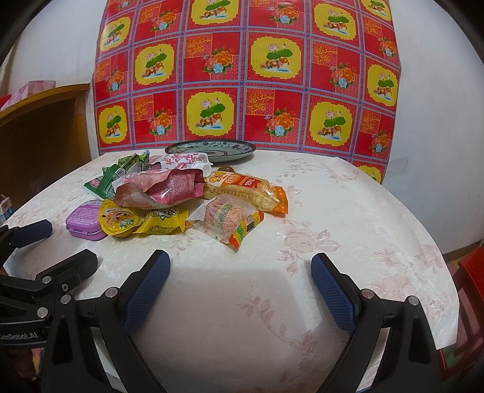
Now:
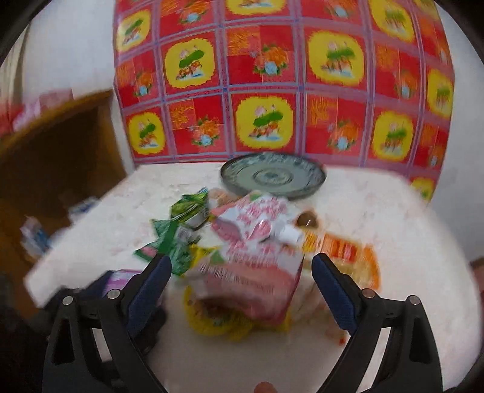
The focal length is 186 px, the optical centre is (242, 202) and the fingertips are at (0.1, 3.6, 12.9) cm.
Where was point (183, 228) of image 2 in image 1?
[123, 169]
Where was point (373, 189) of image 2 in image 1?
[302, 162]
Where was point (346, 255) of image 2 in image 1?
[247, 184]
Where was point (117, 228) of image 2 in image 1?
[76, 187]
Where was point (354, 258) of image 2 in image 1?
[255, 186]
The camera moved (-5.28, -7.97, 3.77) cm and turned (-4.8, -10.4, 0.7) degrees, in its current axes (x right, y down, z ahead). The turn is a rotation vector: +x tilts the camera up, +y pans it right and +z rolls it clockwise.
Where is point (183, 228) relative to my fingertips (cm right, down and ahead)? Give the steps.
Same point in image 1: (123, 169)
Lens distortion: too large to triangulate
Depth by eye ≈ 17.0 cm
Right of the camera ≈ -5.6 cm
Down from the camera ≈ 2.4 cm
From the fingertips = (right, down, depth) - fingertips = (-5.6, 2.4, 17.0) - (0.1, 3.6, 12.9) = (-5.7, -1.2, 4.1) cm
Between the fingers? no
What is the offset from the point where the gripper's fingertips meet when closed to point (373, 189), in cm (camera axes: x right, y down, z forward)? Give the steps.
Same point in image 1: (302, 162)
Lens distortion: significant, but it mostly cancels in the depth
Corrected for the turn = (302, 162) rotated by (4.8, 10.4, -0.7) degrees = (343, 140)
Shift in y = 140 - 189 = -49 px
Pixels from centre = 140 - 202 = -62 px
Depth = (focal length * move down - pixels from centre * move ahead) / shift = (186 * (-7.97) - (-62) * 3.77) / (-49) = (-1482.42 - (-233.74)) / (-49) = -1248.68 / (-49) = 25.5 cm
Right of the camera ≈ 21.9 cm
Down from the camera ≈ -2.3 cm
From the fingertips = (right, down, depth) - fingertips = (21.9, -2.3, 25.5) - (0.1, 3.6, 12.9) = (21.8, -5.9, 12.6) cm
Between the fingers? no
